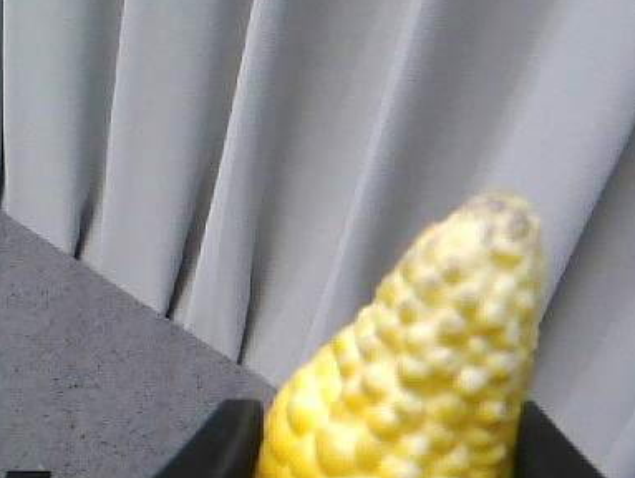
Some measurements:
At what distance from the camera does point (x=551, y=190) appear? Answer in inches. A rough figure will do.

22

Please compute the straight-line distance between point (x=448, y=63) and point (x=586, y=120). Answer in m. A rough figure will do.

0.11

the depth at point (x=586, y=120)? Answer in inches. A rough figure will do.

21

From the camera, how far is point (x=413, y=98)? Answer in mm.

590

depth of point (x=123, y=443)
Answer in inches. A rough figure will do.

28

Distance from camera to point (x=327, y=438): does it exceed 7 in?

No.

